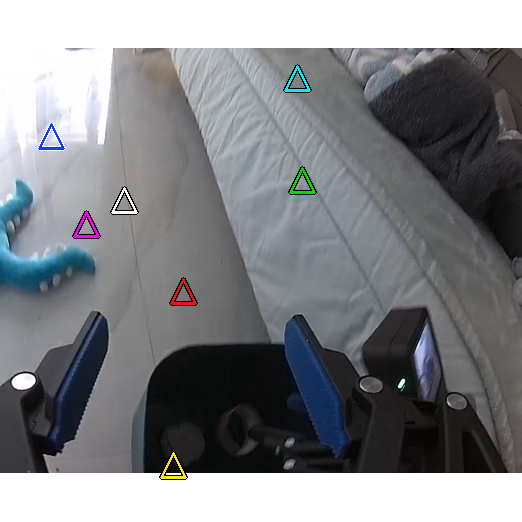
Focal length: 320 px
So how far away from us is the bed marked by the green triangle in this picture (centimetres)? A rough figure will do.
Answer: 39
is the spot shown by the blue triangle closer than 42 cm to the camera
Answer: No.
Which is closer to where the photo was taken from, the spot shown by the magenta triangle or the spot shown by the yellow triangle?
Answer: spot shown by the yellow triangle
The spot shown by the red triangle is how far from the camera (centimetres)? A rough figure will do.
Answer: 64
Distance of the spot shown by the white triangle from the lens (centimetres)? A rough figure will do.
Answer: 69
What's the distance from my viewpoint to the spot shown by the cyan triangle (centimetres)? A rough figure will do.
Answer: 43
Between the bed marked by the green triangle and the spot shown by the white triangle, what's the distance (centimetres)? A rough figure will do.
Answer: 48
